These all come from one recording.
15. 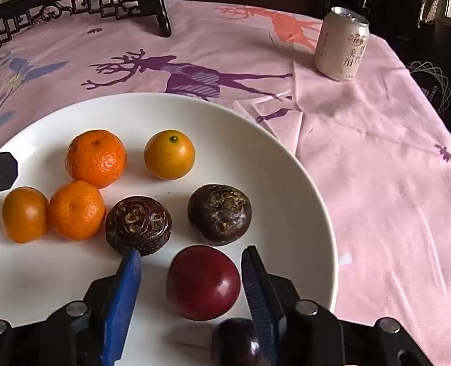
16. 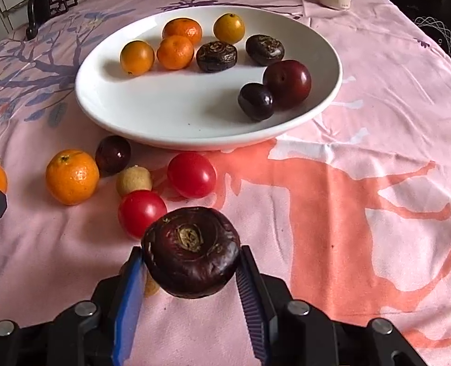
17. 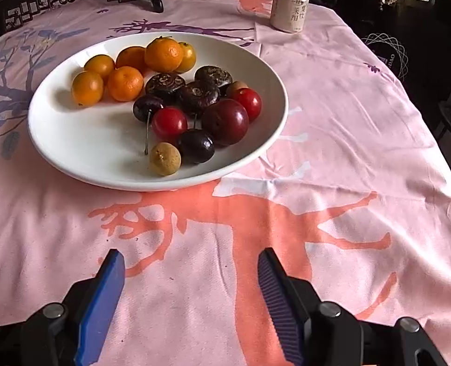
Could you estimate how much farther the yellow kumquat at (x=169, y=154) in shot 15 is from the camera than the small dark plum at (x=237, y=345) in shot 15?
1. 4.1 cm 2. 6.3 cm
2
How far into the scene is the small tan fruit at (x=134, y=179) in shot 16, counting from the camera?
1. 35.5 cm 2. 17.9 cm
2
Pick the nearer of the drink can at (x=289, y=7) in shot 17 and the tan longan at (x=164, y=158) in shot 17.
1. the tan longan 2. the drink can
1
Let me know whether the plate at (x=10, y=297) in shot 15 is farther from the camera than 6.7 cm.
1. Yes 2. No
1
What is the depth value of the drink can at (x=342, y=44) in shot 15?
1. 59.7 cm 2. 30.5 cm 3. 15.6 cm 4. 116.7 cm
2
